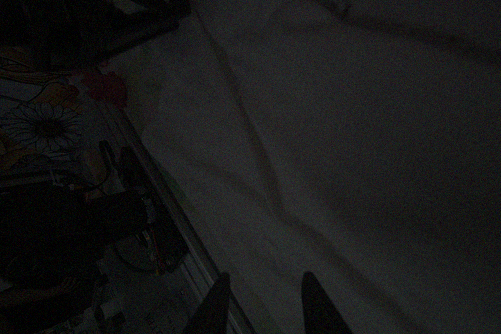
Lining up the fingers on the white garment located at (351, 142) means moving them 0.056 meters right and 0.050 meters up.
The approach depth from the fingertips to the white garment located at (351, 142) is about 0.053 meters.
